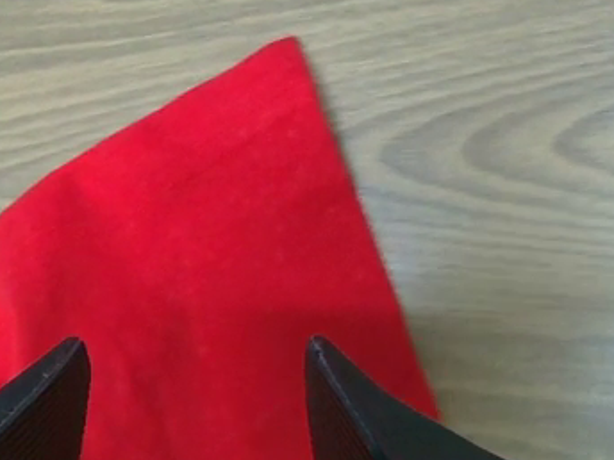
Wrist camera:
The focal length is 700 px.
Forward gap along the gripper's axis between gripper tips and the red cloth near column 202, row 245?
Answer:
Around 1.9 inches to go.
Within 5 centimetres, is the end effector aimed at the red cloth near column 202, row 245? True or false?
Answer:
True.
